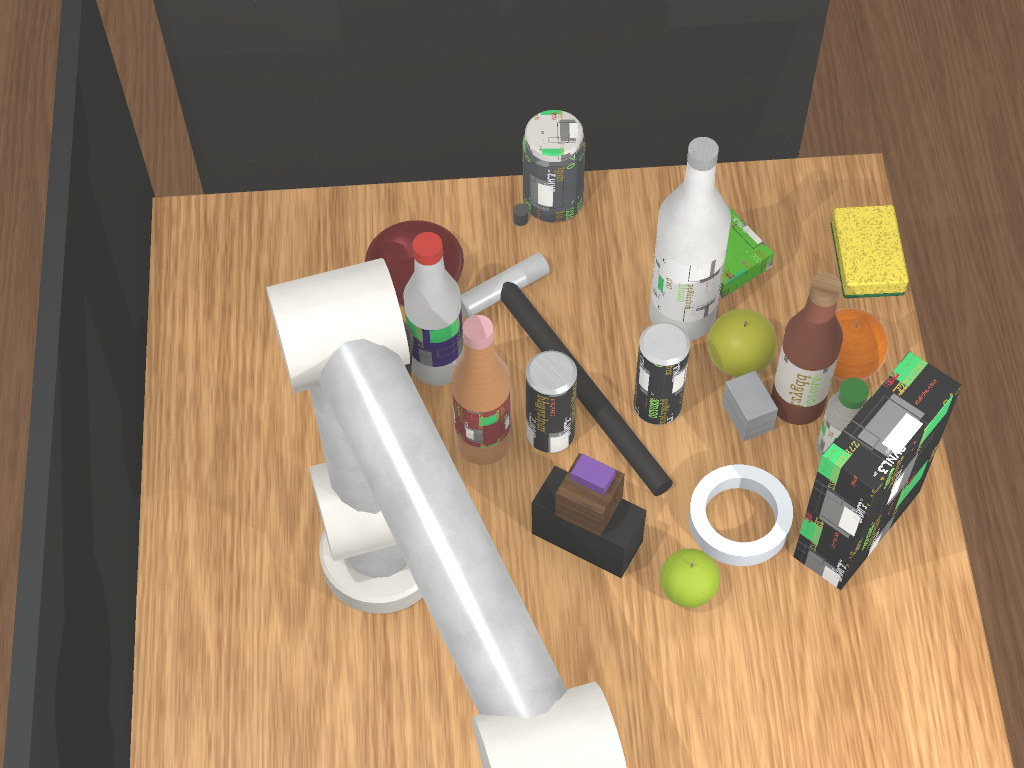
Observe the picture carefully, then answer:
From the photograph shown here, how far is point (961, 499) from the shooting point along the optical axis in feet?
9.887

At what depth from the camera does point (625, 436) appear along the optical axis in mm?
1970

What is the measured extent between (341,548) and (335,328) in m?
0.306

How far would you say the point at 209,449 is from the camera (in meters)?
1.996

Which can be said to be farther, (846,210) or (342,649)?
(846,210)

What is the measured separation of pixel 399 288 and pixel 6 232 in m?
1.454

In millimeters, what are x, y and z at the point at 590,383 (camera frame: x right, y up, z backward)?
(86, 1, -2005)

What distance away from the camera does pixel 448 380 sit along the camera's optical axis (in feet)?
6.661

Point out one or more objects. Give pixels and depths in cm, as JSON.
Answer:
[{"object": "block", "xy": [749, 405], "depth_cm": 196.1}]

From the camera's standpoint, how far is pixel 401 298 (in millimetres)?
2086

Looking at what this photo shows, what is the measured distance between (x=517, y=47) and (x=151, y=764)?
115.8 centimetres

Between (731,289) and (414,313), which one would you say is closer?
(414,313)

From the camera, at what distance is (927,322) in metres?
3.189

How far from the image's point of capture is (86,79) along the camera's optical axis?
5.963 ft

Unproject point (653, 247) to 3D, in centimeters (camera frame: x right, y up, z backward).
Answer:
(16.4, 15.9, -212.5)

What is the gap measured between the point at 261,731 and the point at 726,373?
631 millimetres

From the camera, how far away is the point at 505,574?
151.1cm

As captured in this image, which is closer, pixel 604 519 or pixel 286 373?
pixel 604 519
